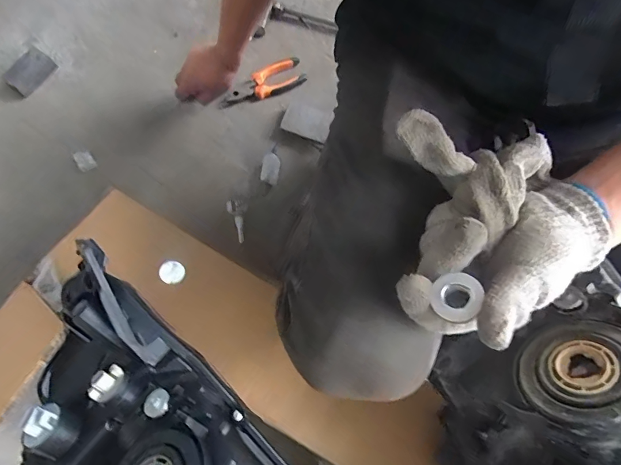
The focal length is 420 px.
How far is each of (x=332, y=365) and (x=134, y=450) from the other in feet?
0.64

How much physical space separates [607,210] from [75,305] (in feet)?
1.44

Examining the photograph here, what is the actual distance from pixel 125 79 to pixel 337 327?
0.70 meters

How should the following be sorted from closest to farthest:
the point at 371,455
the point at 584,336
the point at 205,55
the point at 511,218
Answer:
the point at 511,218 < the point at 584,336 < the point at 371,455 < the point at 205,55

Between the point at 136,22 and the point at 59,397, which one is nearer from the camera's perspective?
the point at 59,397

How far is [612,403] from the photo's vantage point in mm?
286

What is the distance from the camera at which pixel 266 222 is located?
27.86 inches

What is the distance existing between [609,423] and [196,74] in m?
0.68

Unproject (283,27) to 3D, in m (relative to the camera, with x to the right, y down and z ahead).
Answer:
(-0.053, -0.406, 0.823)

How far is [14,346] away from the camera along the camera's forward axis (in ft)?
1.58

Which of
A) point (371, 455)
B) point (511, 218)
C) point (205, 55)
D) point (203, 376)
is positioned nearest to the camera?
point (511, 218)

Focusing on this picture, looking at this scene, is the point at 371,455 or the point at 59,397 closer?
the point at 59,397

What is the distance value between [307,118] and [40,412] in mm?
583

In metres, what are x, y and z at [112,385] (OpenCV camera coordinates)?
(-0.178, 0.138, 0.373)

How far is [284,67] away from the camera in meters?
0.79

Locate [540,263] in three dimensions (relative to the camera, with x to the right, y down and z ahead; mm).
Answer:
(139, 19, 251)

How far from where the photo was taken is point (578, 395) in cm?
30.2

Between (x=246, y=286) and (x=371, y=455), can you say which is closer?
(x=371, y=455)

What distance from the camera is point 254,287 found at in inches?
23.36

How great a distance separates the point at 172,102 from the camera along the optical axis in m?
0.78

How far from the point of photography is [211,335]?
0.55 meters

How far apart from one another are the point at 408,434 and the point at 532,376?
0.20m

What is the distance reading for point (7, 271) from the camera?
861 millimetres
